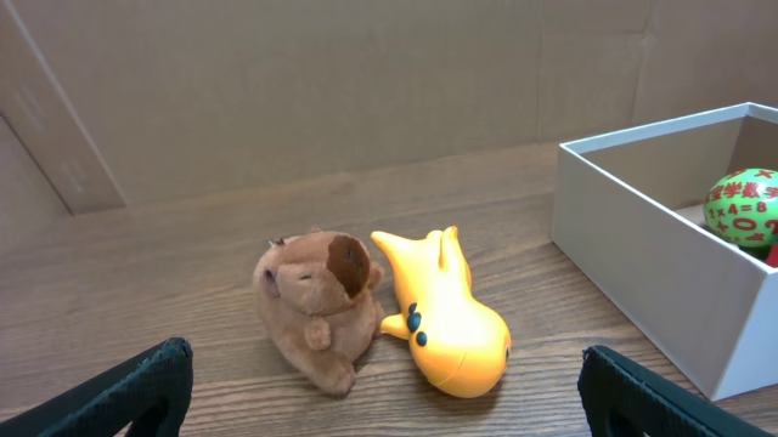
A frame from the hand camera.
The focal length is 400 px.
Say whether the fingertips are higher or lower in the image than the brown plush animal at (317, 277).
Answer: Lower.
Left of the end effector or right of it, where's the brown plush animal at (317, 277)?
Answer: left
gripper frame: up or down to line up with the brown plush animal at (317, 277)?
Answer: down
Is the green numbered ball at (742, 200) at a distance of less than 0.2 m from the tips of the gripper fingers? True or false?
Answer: False.
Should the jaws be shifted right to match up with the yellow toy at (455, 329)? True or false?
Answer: True.
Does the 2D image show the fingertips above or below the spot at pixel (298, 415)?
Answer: Above.
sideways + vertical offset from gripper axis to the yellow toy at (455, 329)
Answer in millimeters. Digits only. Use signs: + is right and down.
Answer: (39, 92)
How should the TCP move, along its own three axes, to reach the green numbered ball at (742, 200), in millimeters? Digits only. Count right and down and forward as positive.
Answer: (280, 51, 217)
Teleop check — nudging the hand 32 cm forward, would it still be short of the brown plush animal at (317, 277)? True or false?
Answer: False.
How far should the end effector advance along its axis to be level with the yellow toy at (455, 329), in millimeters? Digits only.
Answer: 114
